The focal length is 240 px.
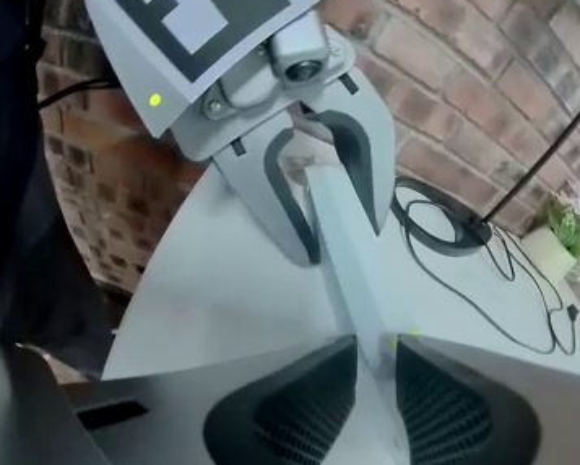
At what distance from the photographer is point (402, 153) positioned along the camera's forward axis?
33.1 centimetres

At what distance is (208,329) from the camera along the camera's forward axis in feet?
0.456

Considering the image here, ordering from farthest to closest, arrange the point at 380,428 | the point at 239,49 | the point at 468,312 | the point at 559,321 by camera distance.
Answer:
1. the point at 559,321
2. the point at 468,312
3. the point at 380,428
4. the point at 239,49

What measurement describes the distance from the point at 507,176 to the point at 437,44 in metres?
0.279

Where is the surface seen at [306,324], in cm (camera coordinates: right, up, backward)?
(0.9, -6.0, -15.8)

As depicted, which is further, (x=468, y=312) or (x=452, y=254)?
(x=452, y=254)

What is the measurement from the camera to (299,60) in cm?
9.1

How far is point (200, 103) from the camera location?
11.9 centimetres

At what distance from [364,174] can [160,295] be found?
0.464 ft

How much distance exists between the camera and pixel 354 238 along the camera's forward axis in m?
0.147

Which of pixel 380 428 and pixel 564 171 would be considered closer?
pixel 380 428

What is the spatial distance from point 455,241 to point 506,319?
0.126 metres

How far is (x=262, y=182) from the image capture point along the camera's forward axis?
14.0 cm

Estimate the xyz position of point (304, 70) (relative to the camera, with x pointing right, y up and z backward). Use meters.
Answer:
(0.002, 0.070, -0.096)

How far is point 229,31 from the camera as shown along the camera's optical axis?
79mm

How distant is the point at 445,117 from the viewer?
275mm

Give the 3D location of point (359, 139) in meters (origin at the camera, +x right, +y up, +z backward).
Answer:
(0.040, 0.057, -0.137)

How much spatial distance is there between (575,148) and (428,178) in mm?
323

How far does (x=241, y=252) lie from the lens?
178 mm

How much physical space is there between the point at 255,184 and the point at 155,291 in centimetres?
8.4

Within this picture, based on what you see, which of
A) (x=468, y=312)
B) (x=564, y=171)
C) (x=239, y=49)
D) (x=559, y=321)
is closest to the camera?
(x=239, y=49)

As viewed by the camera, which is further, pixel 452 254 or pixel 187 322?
pixel 452 254

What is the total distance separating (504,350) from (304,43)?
0.316m
